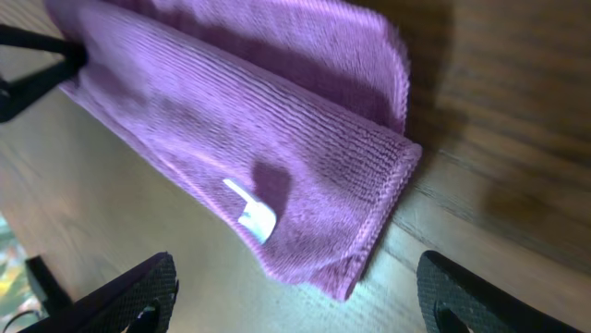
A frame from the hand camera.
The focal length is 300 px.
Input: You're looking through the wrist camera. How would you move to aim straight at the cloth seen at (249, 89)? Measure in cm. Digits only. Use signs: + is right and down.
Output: -1.9, -4.7
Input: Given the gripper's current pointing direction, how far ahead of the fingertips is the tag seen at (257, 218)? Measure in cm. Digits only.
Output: 5.7
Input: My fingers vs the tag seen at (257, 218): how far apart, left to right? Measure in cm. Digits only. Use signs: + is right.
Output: -1.8
